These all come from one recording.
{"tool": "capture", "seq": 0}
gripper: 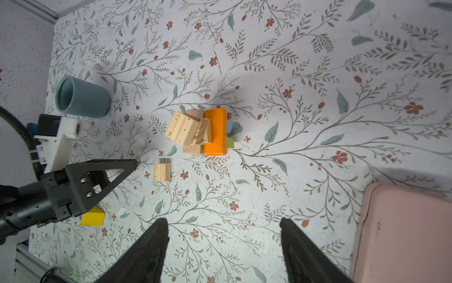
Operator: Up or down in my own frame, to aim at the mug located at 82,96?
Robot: Head up to aim at the mug located at 82,96.
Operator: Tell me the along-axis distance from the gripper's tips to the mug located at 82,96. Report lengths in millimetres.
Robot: Still 275 mm.
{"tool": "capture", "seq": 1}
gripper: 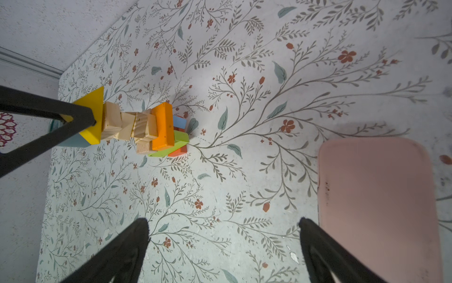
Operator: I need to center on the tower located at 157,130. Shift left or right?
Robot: From what I can see, left.
